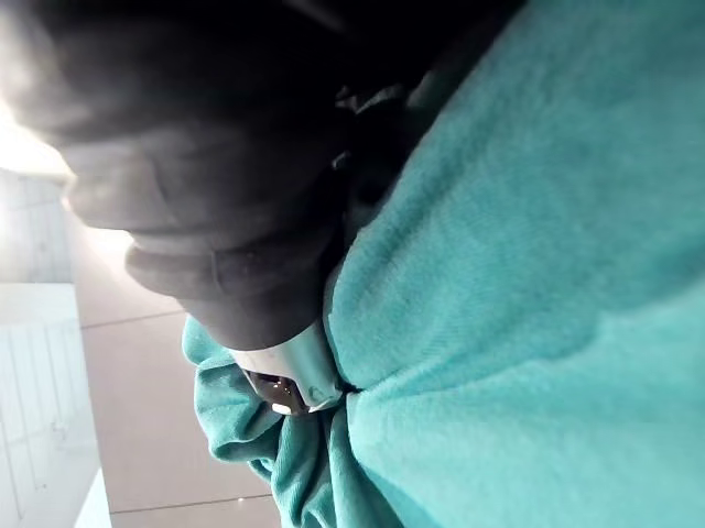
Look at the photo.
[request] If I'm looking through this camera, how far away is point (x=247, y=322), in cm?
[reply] 6.4 cm.
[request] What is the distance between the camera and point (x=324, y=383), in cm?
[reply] 7.7 cm.
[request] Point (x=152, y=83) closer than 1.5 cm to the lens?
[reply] No.
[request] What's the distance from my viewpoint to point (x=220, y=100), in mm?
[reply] 37 mm.
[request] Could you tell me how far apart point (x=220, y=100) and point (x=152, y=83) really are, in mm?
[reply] 7 mm.
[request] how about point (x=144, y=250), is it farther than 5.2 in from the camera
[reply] No.
